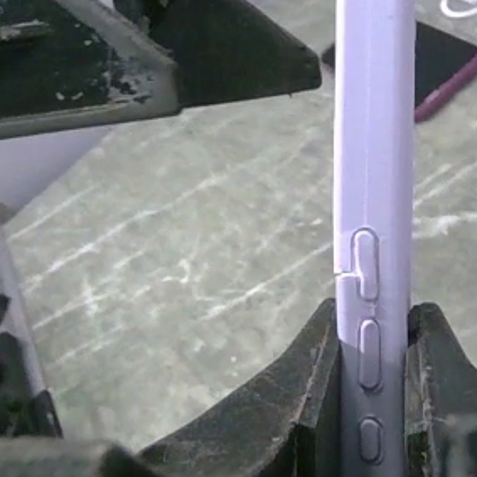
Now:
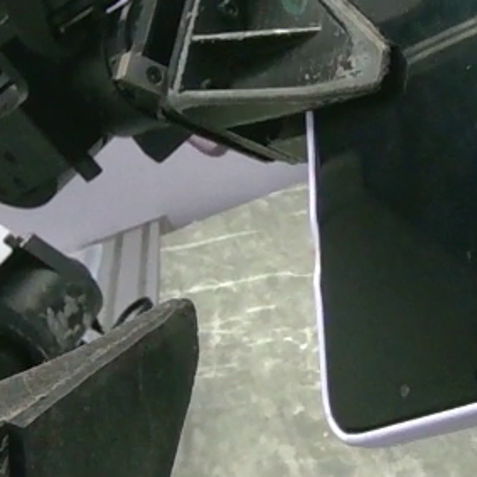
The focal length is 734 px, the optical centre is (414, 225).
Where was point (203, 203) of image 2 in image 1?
[35, 175]
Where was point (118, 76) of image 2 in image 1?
moved
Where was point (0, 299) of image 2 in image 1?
out of view
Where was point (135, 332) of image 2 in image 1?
on the gripper
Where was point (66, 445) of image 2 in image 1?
on the gripper
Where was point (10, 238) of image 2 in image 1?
out of view
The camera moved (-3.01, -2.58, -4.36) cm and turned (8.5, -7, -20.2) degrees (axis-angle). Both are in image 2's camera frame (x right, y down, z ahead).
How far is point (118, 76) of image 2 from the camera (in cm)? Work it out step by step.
Same point in image 1: it moved, so can't triangulate
Estimated depth ≈ 23.7 cm
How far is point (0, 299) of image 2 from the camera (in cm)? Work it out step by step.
Same point in image 1: out of view, so can't triangulate
Estimated depth ≈ 43.4 cm
